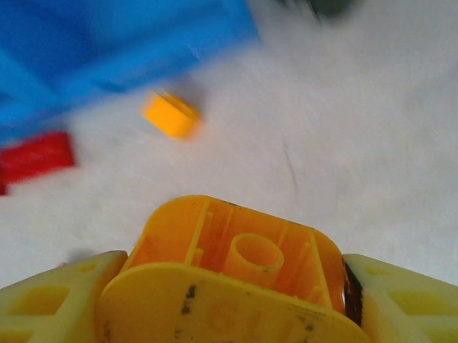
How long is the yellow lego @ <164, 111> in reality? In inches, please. Looks like 1.5 in.
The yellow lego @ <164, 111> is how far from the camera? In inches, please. 8.9 in or so.
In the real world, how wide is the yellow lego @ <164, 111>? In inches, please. Roughly 1.0 in.
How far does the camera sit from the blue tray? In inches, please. It's roughly 10.6 in from the lens.
